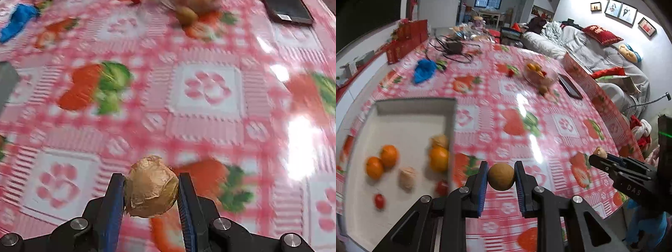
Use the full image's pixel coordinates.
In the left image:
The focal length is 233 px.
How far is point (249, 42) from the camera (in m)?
0.265
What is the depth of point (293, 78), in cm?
22.3
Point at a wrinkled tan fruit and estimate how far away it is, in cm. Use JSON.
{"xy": [152, 187], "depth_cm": 9.9}
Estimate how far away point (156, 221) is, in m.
0.165
